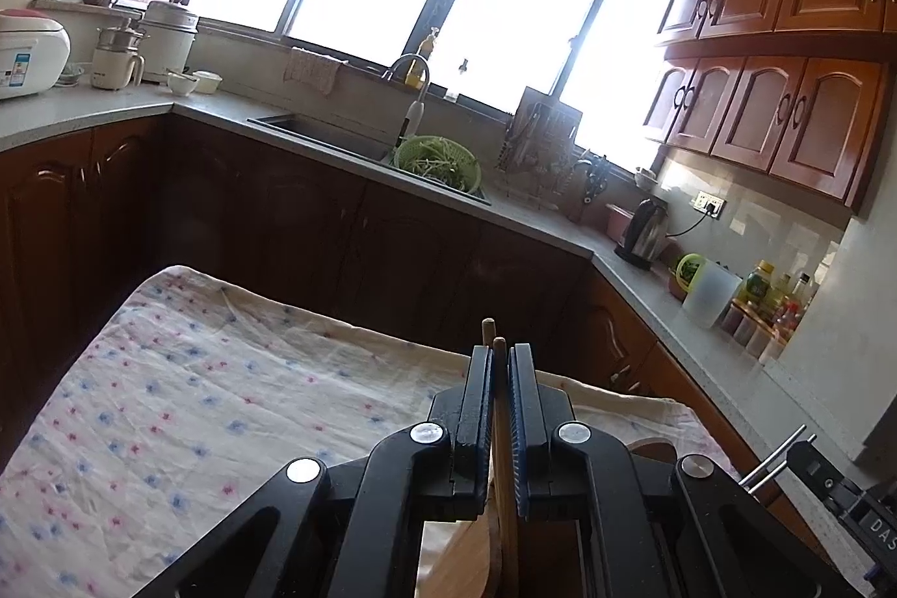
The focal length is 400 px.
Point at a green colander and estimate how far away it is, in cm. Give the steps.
Pixel: (437, 158)
Edges: (400, 145), (481, 174)
Span in pixels = √((481 - 400)² + (174 - 145)²) = 86 px
Physical span ≈ 30.3 cm
Depth = focal length × physical span / span in pixels = 400 × 30.3 / 86 = 140.9 cm
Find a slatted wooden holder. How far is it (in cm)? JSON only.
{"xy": [502, 589], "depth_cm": 12.8}
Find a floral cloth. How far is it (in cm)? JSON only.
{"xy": [207, 384], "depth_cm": 27.7}
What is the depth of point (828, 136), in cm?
75.1
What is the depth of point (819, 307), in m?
0.731
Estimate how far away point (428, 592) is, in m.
0.189
